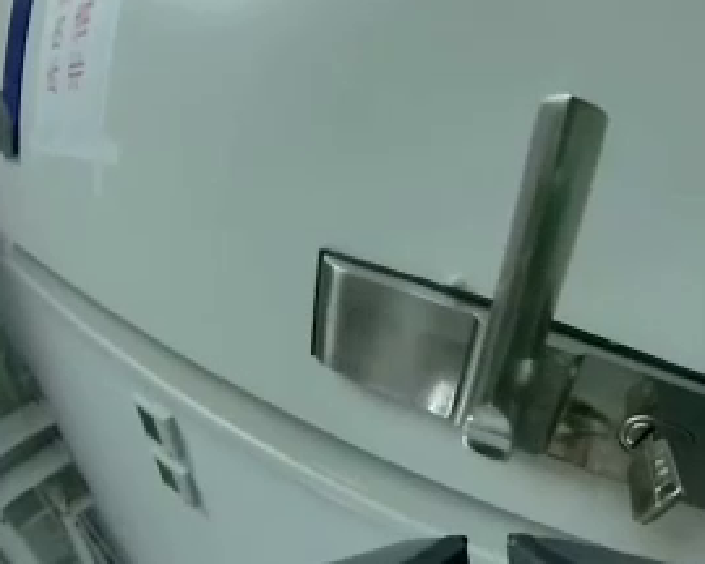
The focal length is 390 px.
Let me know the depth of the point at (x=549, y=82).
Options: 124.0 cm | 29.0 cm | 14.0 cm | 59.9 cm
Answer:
14.0 cm
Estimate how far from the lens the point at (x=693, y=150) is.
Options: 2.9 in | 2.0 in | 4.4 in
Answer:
4.4 in
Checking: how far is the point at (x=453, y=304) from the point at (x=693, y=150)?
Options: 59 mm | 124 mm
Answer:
124 mm
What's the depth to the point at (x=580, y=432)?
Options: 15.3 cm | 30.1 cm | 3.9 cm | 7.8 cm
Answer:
15.3 cm
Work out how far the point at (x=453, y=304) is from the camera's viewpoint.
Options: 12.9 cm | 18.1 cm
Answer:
18.1 cm
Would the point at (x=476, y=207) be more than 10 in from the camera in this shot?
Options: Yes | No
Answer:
No
